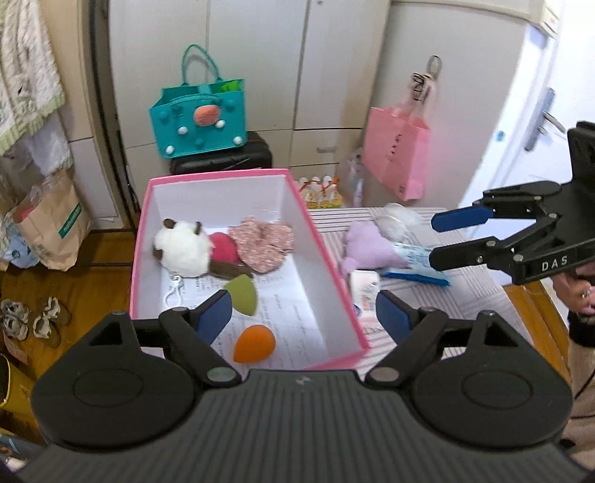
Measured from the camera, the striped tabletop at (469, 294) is 0.42 m away.
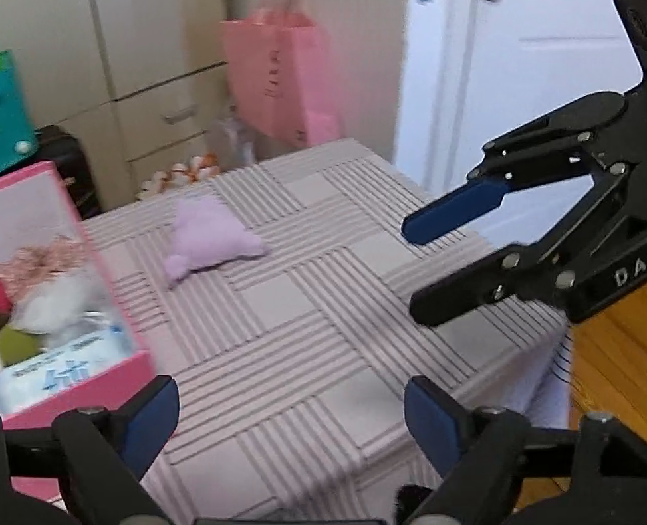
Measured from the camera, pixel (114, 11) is 0.99 m away.
